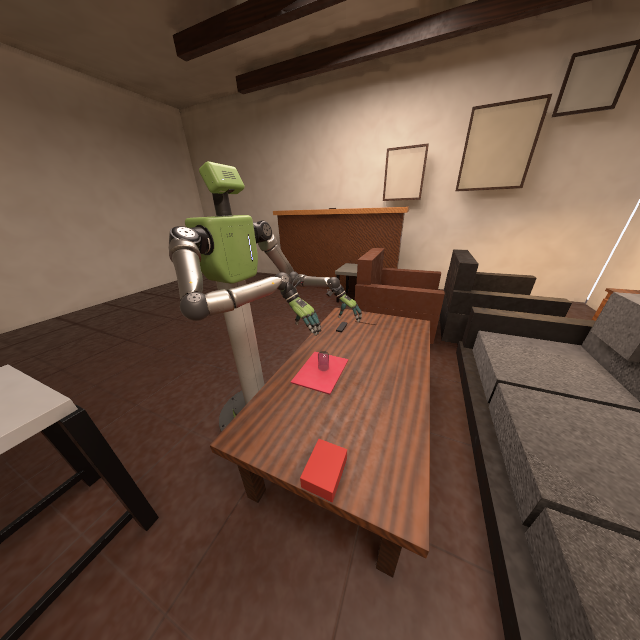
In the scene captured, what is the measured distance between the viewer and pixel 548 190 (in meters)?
2.962

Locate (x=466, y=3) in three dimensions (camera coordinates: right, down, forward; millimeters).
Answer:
(1504, -3250, 2326)

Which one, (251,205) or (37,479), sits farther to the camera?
(251,205)

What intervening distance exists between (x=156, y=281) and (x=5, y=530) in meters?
4.456

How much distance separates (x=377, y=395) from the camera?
1.178m

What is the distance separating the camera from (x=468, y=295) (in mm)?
2114

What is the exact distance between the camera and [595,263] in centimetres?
307.4

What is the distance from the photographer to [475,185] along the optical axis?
3095 millimetres

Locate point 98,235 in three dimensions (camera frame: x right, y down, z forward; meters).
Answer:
(-3.606, -1.376, 3.687)

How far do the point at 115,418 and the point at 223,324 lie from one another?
59.25 inches

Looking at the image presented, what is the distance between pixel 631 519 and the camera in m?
0.765

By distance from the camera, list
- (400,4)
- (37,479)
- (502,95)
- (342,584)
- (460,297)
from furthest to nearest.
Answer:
1. (502,95)
2. (400,4)
3. (460,297)
4. (37,479)
5. (342,584)

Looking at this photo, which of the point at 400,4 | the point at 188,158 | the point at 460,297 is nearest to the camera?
the point at 460,297

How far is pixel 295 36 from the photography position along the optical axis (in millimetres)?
2696

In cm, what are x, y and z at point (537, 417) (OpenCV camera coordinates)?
(109.0, 48.9, 113.5)

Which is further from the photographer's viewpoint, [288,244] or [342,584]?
[288,244]

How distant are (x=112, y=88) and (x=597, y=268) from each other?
7660mm

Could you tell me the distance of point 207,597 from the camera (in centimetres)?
88.8

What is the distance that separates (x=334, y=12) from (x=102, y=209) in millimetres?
4167

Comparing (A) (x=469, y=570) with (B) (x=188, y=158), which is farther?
(B) (x=188, y=158)

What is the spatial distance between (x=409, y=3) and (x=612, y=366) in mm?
3729

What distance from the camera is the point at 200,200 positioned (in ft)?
17.126

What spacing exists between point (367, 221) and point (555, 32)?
8.630 ft
